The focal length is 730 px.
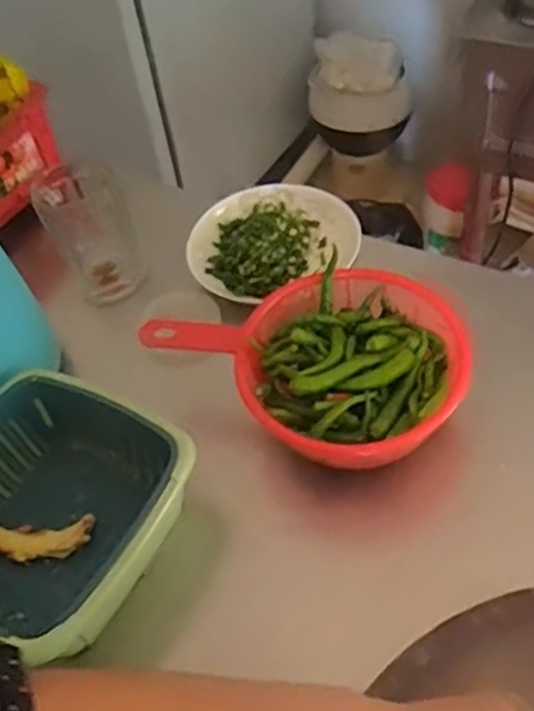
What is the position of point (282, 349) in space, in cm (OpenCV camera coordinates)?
(1.4, -0.5, 63.3)

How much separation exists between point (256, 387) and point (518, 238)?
1.046m

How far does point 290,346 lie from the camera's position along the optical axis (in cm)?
63.4

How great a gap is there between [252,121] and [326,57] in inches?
10.02

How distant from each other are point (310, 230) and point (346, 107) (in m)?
1.013

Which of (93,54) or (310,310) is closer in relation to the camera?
(310,310)

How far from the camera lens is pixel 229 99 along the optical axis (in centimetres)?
171.4

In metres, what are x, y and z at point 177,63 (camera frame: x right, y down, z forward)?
(-0.191, -0.624, 1.531)

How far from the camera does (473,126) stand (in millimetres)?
1204

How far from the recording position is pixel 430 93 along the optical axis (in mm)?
1910

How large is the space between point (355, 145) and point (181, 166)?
0.450 meters

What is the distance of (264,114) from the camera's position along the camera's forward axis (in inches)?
72.28

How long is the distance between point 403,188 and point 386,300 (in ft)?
5.121

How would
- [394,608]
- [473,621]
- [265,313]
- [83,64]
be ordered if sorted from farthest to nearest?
[83,64], [265,313], [394,608], [473,621]

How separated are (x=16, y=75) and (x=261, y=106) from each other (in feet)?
3.521

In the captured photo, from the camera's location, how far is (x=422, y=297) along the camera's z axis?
63.6cm

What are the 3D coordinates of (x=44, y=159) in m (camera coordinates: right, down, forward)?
(-0.279, -0.247, 0.920)

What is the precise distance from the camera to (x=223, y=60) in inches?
64.52

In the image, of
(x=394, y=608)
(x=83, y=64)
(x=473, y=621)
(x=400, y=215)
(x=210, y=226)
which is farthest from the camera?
(x=400, y=215)

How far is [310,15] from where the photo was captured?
5.926ft

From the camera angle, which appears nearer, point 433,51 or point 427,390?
point 427,390

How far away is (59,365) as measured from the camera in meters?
0.865

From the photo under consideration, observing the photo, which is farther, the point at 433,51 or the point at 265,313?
the point at 433,51
